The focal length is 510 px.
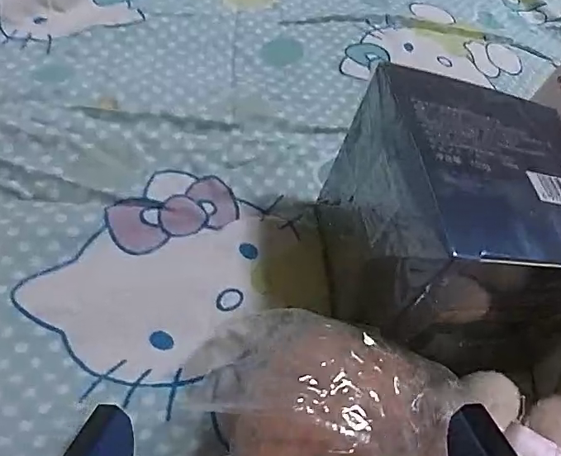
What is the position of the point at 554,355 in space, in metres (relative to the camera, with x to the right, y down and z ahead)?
(0.096, 0.043, 0.156)

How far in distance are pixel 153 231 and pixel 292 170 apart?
2.39 inches

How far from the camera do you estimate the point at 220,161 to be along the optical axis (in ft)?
0.591

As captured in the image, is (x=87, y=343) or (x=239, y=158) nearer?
(x=87, y=343)

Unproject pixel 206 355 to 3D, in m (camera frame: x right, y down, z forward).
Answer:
(-0.021, 0.036, 0.140)

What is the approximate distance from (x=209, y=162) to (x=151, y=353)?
0.240 feet

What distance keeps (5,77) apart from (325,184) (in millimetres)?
128

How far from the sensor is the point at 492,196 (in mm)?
121

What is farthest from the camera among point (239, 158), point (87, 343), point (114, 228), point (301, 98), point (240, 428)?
point (301, 98)

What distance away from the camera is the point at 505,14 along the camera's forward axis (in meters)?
0.336

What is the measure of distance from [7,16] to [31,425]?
6.50 inches

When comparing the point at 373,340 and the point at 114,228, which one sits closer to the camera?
the point at 373,340

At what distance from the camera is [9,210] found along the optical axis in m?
0.141

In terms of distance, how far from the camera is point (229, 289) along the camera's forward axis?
0.156 metres

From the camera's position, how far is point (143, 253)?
151 millimetres

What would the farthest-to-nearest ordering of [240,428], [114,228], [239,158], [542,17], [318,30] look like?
1. [542,17]
2. [318,30]
3. [239,158]
4. [114,228]
5. [240,428]

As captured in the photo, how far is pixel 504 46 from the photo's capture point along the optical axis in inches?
11.96

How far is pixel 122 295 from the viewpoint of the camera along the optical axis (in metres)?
0.141

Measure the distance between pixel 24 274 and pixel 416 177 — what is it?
11.1 cm

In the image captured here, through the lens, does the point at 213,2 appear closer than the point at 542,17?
Yes

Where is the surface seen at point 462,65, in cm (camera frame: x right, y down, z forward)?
(10.3, -9.5, 27.0)

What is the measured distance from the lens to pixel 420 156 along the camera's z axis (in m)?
0.122

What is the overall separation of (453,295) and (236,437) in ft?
0.199
